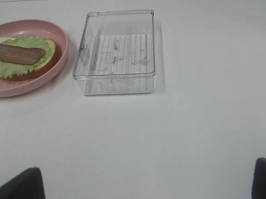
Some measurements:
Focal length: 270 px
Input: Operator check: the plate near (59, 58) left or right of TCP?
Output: For the plate near (59, 58), it's left.
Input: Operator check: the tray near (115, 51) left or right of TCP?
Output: For the tray near (115, 51), it's left.
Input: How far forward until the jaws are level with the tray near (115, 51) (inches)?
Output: 17.3in or so.
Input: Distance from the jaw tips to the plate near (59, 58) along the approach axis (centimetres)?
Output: Roughly 41.6cm.
